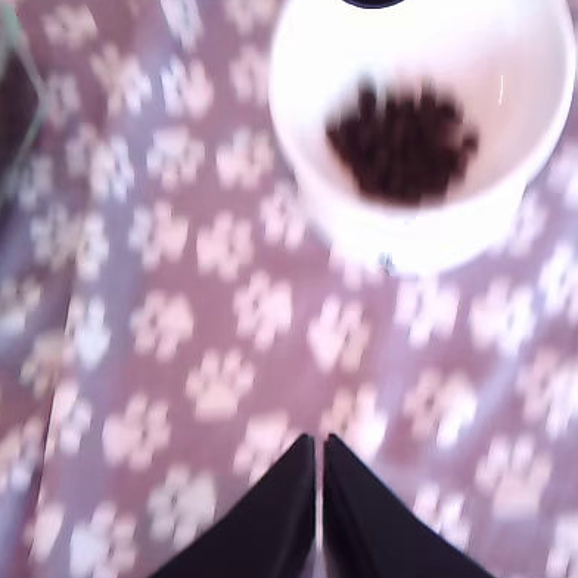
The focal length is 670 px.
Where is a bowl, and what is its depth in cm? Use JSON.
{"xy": [519, 90], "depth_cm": 29.7}
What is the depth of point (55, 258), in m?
0.357
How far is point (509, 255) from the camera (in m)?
0.334
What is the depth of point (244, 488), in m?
0.310
